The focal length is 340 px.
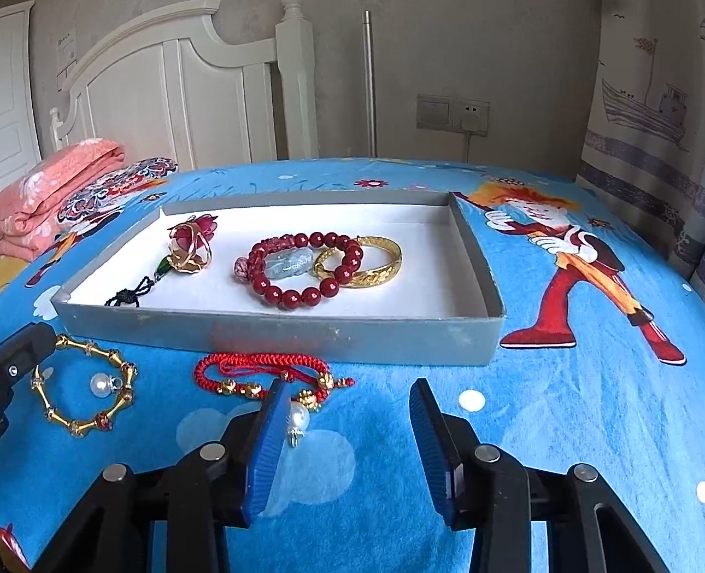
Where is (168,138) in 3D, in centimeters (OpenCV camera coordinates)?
(-62.9, -52.0, 96.0)

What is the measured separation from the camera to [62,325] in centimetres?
20.2

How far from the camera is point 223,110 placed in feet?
2.798

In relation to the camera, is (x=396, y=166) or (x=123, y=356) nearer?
(x=123, y=356)

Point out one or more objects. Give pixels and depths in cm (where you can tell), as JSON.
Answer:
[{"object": "gold bracelet", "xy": [85, 391]}, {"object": "blue bedsheet", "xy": [593, 438], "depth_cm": 11.7}, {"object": "wide gold bangle", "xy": [372, 268]}, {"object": "dark red bead bracelet", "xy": [306, 268]}, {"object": "red cord bracelet", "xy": [268, 366]}]

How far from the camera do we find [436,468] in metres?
0.077

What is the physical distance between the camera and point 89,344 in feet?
0.556

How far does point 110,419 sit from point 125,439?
18 mm

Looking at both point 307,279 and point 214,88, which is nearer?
point 307,279

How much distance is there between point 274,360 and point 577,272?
0.794 feet

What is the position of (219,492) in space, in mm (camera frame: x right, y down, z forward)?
(-31, 47, 63)

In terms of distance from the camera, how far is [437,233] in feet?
0.909

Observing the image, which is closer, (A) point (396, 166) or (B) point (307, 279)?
(B) point (307, 279)

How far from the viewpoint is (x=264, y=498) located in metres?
0.073

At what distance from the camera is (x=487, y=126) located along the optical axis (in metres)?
0.712

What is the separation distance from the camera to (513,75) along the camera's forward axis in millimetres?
619

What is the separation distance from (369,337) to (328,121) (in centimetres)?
83.0

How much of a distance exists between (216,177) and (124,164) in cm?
98.6
